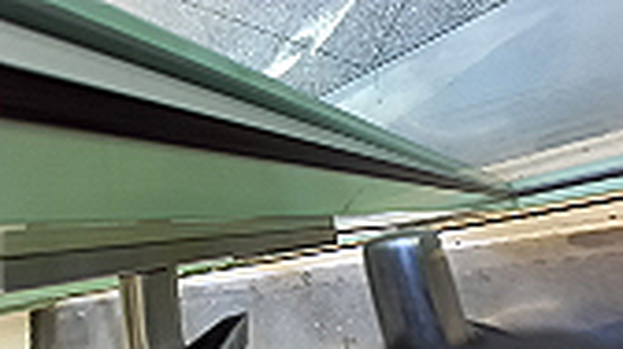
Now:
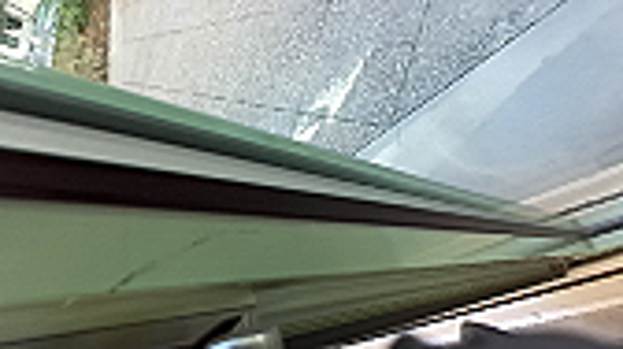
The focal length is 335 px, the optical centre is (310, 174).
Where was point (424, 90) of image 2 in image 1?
[408, 39]
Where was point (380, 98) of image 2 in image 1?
[366, 38]
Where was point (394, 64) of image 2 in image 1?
[387, 7]
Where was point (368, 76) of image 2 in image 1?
[358, 13]
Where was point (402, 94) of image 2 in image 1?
[387, 39]
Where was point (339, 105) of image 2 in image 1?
[324, 38]
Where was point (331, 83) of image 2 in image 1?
[320, 13]
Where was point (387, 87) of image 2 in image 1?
[375, 28]
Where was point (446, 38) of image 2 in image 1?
out of view
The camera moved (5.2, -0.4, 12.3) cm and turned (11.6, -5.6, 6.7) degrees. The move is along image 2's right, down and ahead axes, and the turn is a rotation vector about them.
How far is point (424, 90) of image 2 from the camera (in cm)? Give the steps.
In image 1: (408, 39)
Lens distortion: small
Without the rotation = (408, 39) rotated by (-11.6, 5.6, -6.7) degrees = (425, 98)
Disparity in y = 98 - 90 = 8 px, too small to triangulate
Depth ≈ 113.6 cm
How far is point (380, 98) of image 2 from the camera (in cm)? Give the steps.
In image 1: (366, 38)
Lens distortion: small
Without the rotation = (366, 38) rotated by (-11.6, 5.6, -6.7) degrees = (384, 103)
Disparity in y = 103 - 98 = 5 px, too small to triangulate
Depth ≈ 124.6 cm
